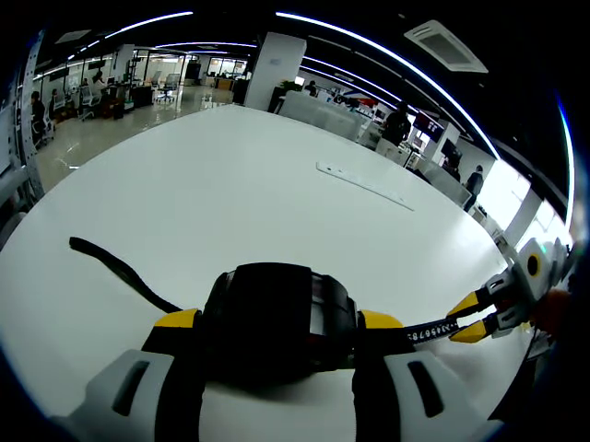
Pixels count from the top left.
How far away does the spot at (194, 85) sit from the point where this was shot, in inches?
About 172.1 in.
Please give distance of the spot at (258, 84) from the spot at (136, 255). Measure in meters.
About 5.235 m.
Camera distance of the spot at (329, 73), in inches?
About 180.2 in.
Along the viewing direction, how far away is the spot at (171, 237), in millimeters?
About 175 mm.
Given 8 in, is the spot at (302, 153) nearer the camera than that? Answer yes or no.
No.
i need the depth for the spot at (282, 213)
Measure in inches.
About 10.2 in.
